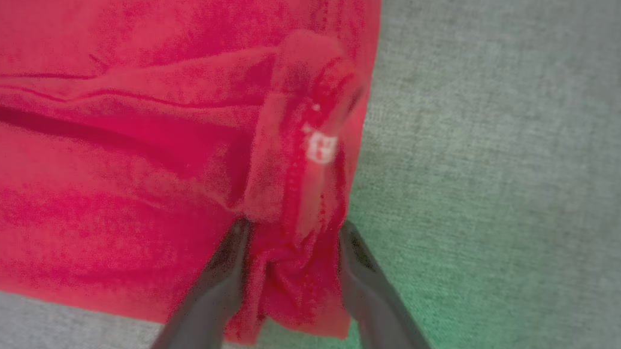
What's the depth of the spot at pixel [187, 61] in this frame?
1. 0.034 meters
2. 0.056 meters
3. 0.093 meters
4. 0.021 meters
3
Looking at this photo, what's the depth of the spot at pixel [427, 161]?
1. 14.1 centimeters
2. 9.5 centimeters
2
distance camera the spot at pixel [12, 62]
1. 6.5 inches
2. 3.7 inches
2
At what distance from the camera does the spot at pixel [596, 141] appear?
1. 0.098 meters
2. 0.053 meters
1
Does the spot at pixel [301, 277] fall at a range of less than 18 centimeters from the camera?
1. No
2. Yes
2
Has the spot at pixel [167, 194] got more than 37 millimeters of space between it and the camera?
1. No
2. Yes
2
